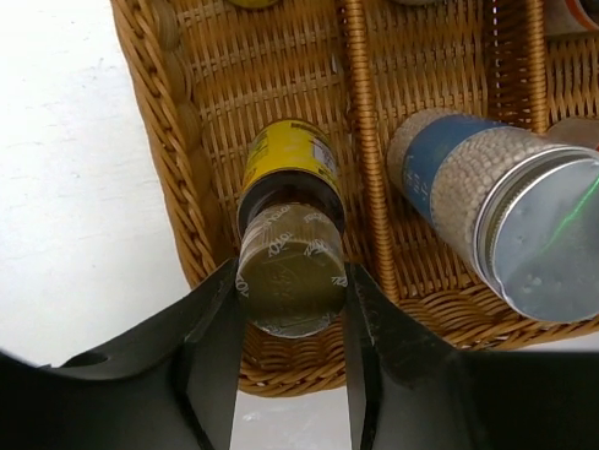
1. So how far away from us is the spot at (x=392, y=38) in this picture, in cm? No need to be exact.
Depth: 27 cm.
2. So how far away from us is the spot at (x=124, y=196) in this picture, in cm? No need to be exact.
Depth: 29 cm.
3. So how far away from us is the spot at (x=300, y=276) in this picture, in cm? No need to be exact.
Depth: 12 cm.
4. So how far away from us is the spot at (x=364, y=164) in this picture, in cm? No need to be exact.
Depth: 24 cm.
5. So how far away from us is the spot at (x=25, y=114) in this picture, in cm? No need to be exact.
Depth: 27 cm.
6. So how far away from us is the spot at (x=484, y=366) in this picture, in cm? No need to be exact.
Depth: 4 cm.
